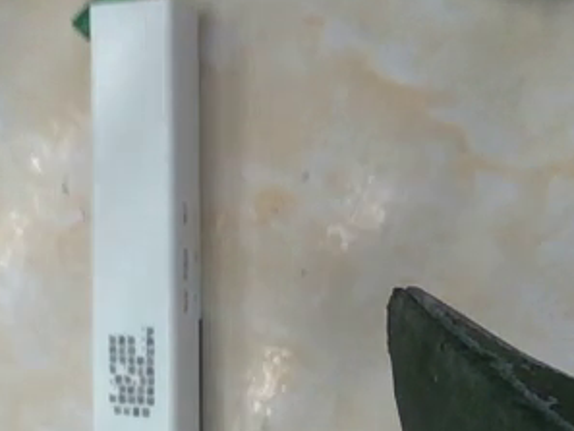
- What's the range from the camera to the surface at [244, 109]? Round it.
- 27 centimeters.
- What's the range from the camera to the surface at [480, 20]? Round it.
- 25 centimeters.
- What's the range from the camera to the surface at [26, 130]? Round it.
- 29 centimeters.
- What's the range from the camera to the surface at [194, 182]? Round it.
- 26 centimeters.
